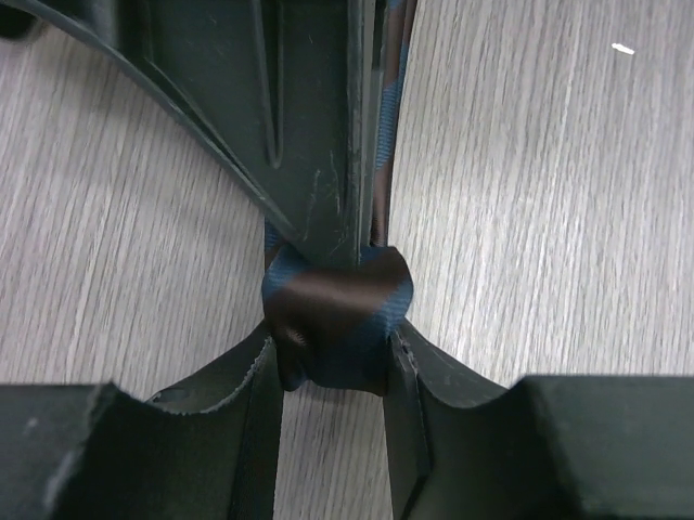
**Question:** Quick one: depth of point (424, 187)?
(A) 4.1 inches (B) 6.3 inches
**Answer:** (B)

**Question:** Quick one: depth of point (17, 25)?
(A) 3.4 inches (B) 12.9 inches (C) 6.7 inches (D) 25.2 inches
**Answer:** (C)

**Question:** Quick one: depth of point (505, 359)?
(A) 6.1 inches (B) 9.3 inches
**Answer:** (A)

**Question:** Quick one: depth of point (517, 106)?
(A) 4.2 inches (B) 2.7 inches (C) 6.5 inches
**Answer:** (C)

